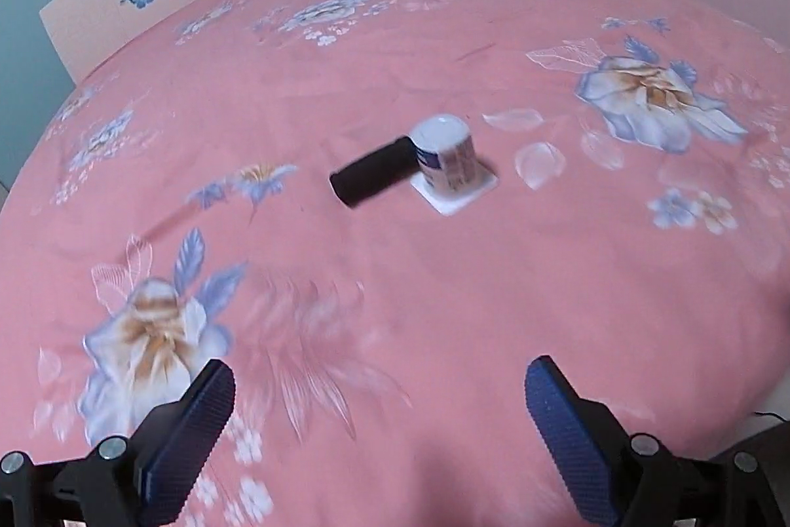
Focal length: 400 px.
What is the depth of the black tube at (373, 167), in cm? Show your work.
Physical span: about 3.8 cm
Endpoints: (366, 154), (385, 189)
Span in pixels = sqrt((385 - 366)^2 + (189 - 154)^2) = 40 px
Distance from the camera = focal length * physical span / span in pixels = 400 * 3.8 / 40 = 38.0 cm
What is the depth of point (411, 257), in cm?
31.8
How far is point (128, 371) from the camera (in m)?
0.323
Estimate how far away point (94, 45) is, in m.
1.386
